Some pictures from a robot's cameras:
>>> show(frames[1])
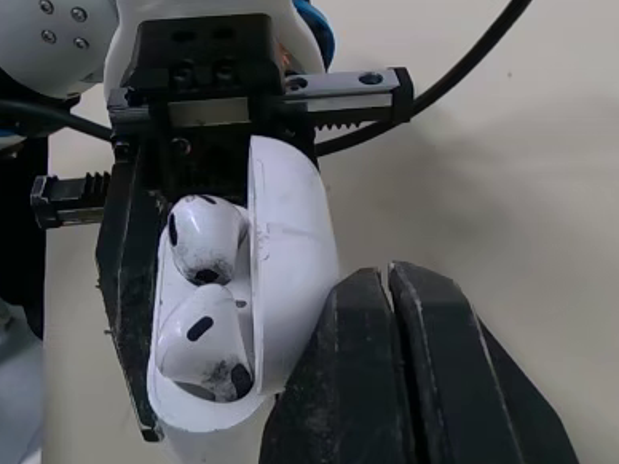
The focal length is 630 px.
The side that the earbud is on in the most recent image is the left.
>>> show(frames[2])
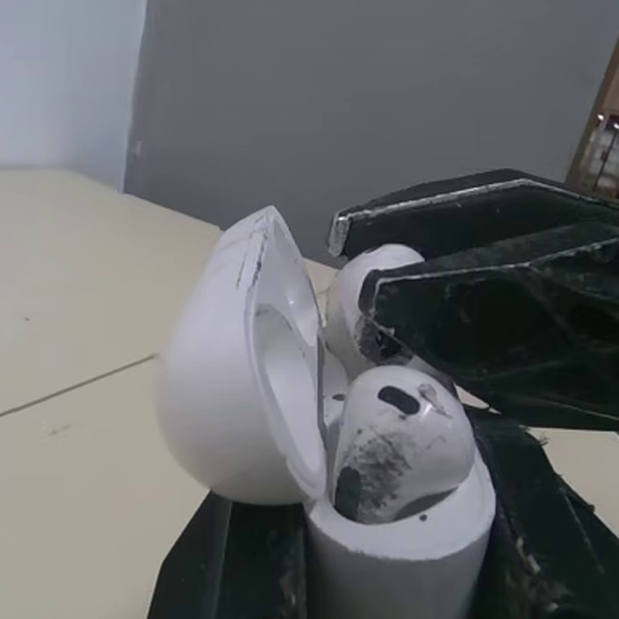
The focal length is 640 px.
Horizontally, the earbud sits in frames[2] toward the right.
